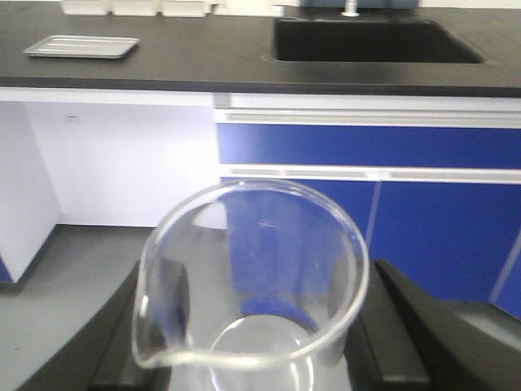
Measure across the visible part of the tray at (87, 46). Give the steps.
Real size ≈ 25.6 cm
Opposite edges: (33, 45), (131, 48)
Size in pixels = √((131 - 33)² + (48 - 45)²) = 98 px
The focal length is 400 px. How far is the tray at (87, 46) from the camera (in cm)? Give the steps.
Distance = focal length × real size / size in pixels = 400 × 25.6 / 98 = 104.5 cm
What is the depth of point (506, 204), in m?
1.015
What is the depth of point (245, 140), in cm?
94.9
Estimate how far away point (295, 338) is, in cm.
11.3
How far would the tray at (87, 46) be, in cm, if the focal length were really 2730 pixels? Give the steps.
Distance = focal length × real size / size in pixels = 2730 × 25.6 / 98 = 713.1 cm
